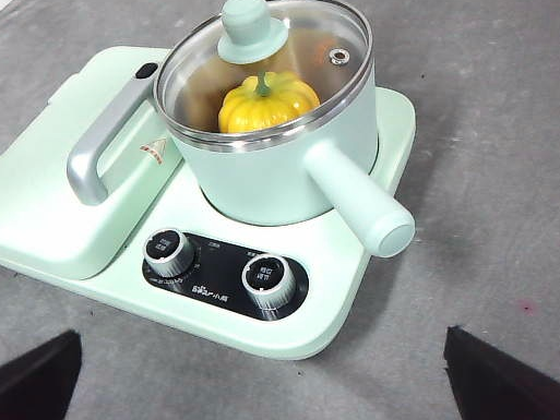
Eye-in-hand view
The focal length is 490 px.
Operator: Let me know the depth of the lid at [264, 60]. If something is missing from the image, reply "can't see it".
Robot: approximately 0.329 m
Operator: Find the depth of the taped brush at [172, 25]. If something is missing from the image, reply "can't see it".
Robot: can't see it
